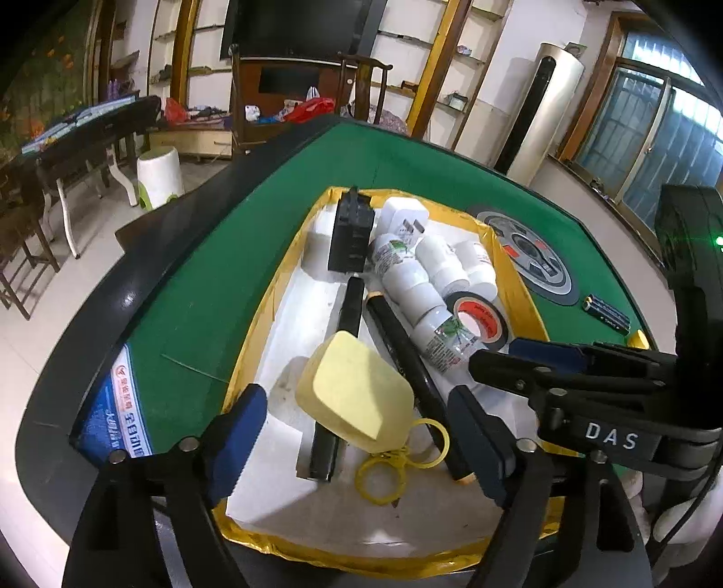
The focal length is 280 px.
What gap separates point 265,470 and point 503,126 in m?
2.580

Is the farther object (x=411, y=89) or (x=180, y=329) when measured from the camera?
(x=411, y=89)

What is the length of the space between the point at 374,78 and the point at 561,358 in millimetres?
2357

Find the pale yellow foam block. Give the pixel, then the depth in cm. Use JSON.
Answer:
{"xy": [357, 391], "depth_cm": 12.1}

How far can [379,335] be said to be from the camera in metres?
0.192

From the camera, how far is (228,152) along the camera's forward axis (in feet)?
5.673

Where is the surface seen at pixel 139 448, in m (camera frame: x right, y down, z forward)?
(-0.121, 0.076, 0.106)

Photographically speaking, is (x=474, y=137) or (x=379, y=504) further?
(x=474, y=137)

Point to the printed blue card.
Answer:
[113,407]

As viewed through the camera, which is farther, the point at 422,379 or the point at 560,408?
the point at 422,379

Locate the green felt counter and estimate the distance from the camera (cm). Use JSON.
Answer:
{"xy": [217, 281], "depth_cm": 19.2}

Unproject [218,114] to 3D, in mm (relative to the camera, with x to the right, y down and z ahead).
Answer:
(-1203, -1714, 1729)

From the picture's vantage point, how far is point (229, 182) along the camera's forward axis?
281mm

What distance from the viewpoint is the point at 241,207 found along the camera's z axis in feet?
0.848

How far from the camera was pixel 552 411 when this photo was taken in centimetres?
7.4

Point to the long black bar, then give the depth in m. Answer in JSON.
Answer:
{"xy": [325, 454], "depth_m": 0.120}

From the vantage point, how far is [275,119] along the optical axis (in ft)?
5.680

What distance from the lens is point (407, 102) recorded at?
1715 mm

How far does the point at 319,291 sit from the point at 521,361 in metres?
0.143

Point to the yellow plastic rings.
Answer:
(398, 457)

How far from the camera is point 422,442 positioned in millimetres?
147

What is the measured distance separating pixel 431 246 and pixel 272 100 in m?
2.409
